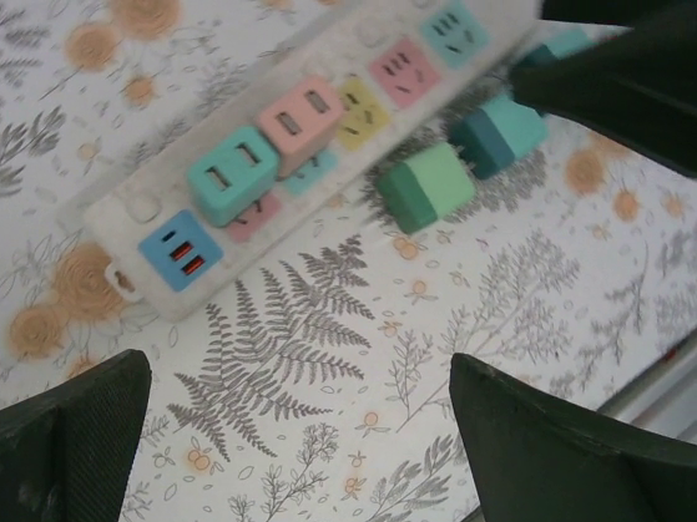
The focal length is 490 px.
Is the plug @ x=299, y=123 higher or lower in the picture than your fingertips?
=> higher
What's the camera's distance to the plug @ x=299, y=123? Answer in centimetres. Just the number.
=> 23.0
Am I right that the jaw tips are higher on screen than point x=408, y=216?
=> no
